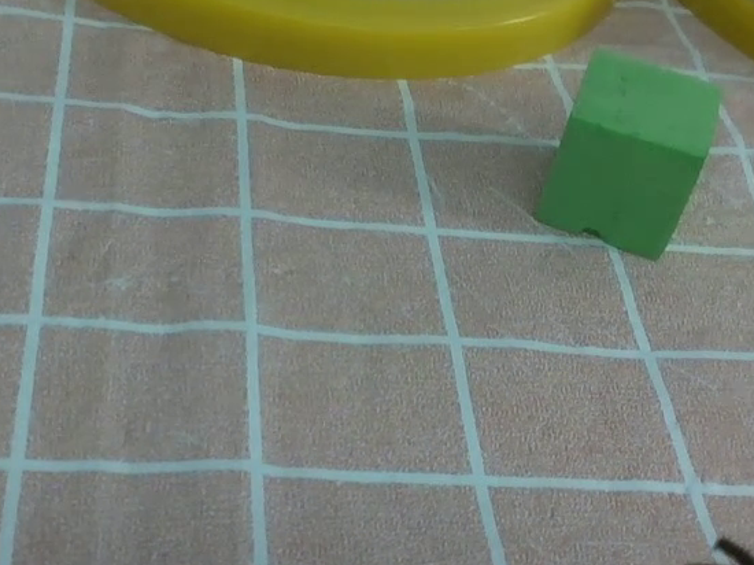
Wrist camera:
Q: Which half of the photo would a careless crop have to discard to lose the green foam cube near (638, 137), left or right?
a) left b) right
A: b
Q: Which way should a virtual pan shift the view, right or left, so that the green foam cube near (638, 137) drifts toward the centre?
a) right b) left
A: a
